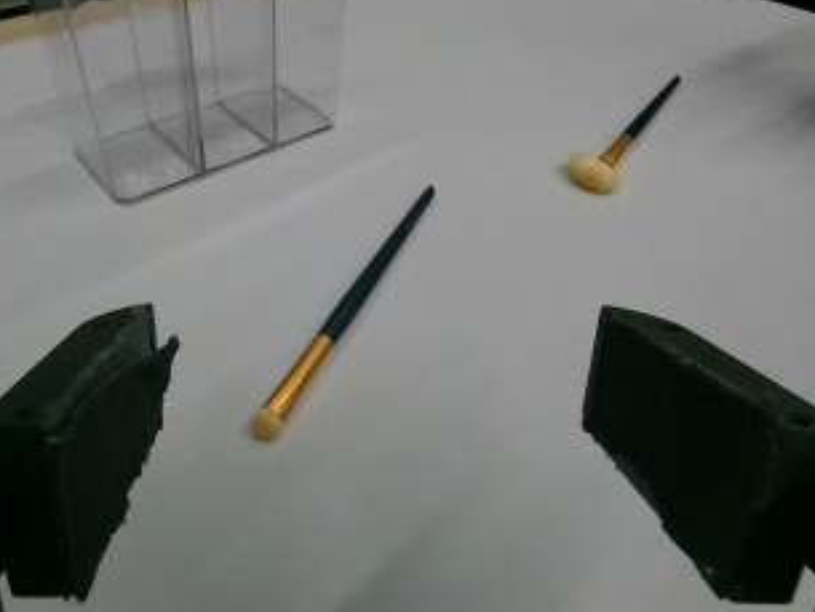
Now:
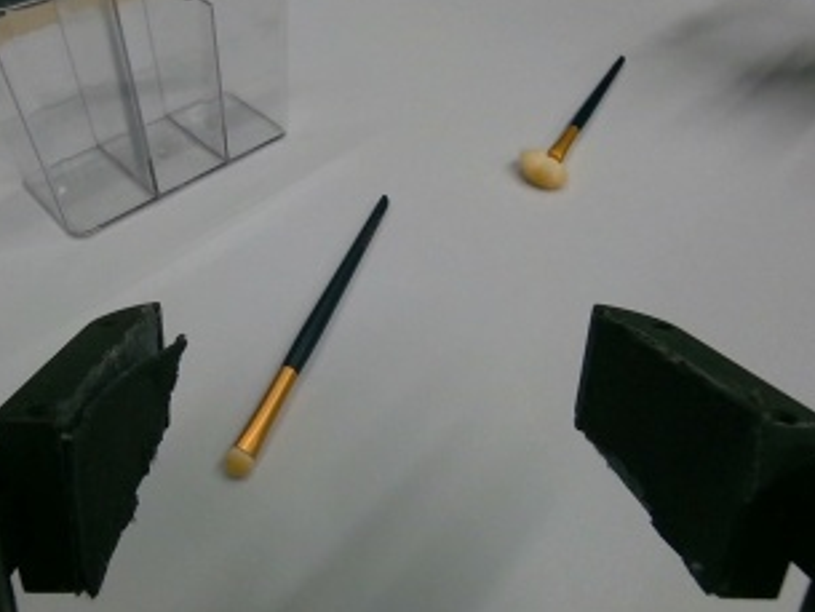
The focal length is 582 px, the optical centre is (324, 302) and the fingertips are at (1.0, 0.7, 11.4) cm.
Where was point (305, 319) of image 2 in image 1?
[344, 294]
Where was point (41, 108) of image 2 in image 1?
[105, 87]
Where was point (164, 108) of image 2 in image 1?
[217, 95]
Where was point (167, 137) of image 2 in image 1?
[217, 121]
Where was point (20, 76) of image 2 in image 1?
[91, 58]
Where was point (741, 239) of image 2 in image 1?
[798, 254]
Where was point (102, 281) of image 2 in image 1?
[142, 246]
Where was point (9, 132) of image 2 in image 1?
[69, 107]
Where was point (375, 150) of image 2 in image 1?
[423, 145]
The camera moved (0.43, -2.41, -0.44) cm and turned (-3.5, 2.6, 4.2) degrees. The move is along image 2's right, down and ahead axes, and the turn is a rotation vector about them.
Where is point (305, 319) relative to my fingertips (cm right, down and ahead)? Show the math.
Match in image 1: (344, 294)
Lens distortion: small
Corrected for the turn = (344, 294) rotated by (3.5, -2.6, -4.2) degrees = (316, 258)
Parallax in y = 258 − 319 = -61 px
Pixels from centre = 258 − 302 = -44 px
Depth = (focal length × move down − pixels from centre × move ahead) ÷ parallax = (582 × (-2.41) − (-44) × (-0.44)) ÷ (-61) = (-1402.62 − 19.36) ÷ (-61) = -1421.98 ÷ (-61) = 23.3 cm
Right of the camera = (x − centre x) × depth ÷ focal length = (305 − 324) × 23.3 ÷ 582 = -0.8 cm
Down from the camera = (y − centre y) × depth ÷ focal length = (319 − 302) × 23.3 ÷ 582 = 0.7 cm
From the fingertips = (right, down, depth) − fingertips = (-0.8, 0.7, 23.3) − (1.0, 0.7, 11.4) = (-1.8, 0.0, 11.9) cm
Between the fingers? no
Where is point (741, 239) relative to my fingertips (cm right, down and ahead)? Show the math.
Match in image 1: (798, 254)
Lens distortion: small
Corrected for the turn = (798, 254) rotated by (3.5, -2.6, -4.2) degrees = (754, 187)
Parallax in y = 187 − 239 = -52 px
Pixels from centre = 187 − 302 = -115 px
Depth = (focal length × move down − pixels from centre × move ahead) ÷ parallax = (582 × (-2.41) − (-115) × (-0.44)) ÷ (-52) = (-1402.62 − 50.6) ÷ (-52) = -1453.22 ÷ (-52) = 27.9 cm
Right of the camera ≈ 20.2 cm
Down from the camera ≈ -3.1 cm
From the fingertips = (right, down, depth) − fingertips = (20.2, -3.1, 27.9) − (1.0, 0.7, 11.4) = (19.2, -3.8, 16.5) cm
Between the fingers? no
